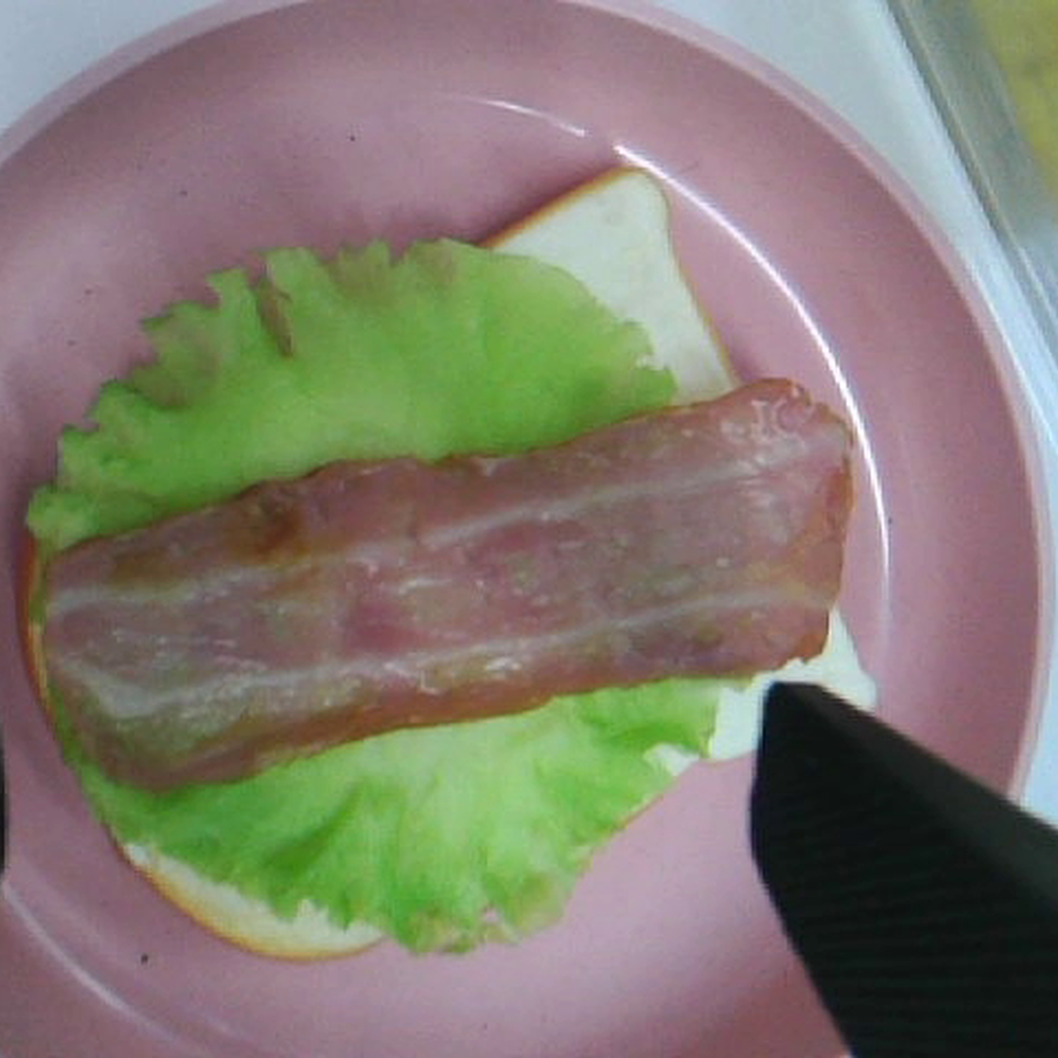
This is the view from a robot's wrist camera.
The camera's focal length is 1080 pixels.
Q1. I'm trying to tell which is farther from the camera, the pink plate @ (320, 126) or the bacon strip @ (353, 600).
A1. pink plate

